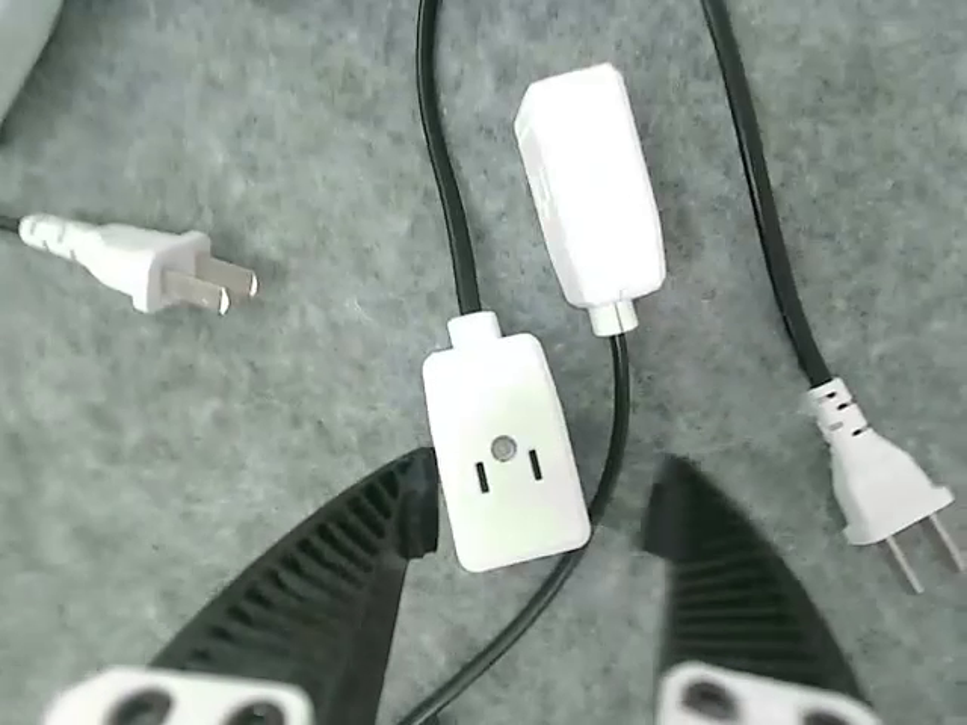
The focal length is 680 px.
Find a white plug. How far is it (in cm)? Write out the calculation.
Position in the image: (505, 456)
Edges: (470, 314), (528, 559)
Size in the image = √((528 − 470)² + (559 − 314)²) = 252 px
Real size ≈ 5.4 cm
Depth = focal length × real size ÷ size in the image = 680 × 5.4 ÷ 252 = 14.6 cm
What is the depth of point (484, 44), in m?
0.173
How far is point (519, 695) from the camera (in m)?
0.175
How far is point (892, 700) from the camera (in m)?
0.178
